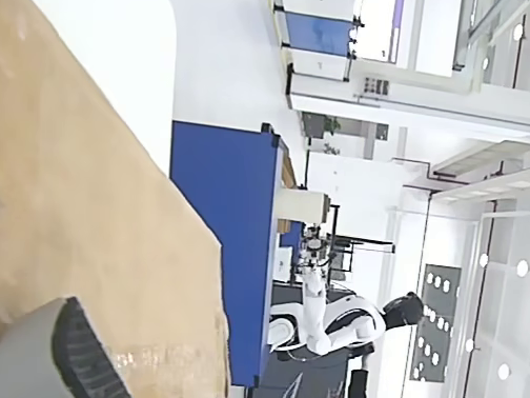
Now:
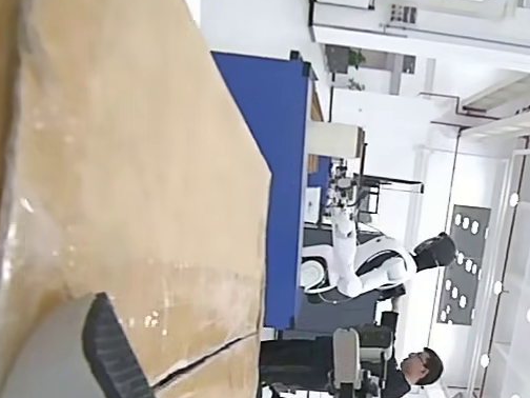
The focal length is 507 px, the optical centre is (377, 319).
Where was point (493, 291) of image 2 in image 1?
[465, 348]
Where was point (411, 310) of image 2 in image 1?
[383, 368]
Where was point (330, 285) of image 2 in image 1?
[300, 343]
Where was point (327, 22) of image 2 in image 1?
[304, 92]
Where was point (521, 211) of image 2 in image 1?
[490, 270]
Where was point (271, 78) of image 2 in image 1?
[241, 148]
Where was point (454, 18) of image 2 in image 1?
[424, 91]
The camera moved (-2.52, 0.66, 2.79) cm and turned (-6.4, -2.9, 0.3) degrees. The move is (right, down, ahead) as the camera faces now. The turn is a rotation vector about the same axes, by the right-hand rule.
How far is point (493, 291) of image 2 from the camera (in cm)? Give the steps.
Match in image 1: (465, 348)
Lens distortion: small
Corrected for the turn = (465, 348) rotated by (6.4, 2.9, -0.3) degrees = (492, 291)
Disparity in x = 492 − 493 = -1 px, too small to triangulate
Depth by eye ≈ 989.8 cm
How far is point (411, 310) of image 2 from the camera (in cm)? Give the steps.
Match in image 1: (383, 368)
Lens distortion: small
Corrected for the turn = (383, 368) rotated by (6.4, 2.9, -0.3) degrees = (409, 311)
Disparity in x = 409 − 411 = -2 px, too small to triangulate
Depth by eye ≈ 972.5 cm
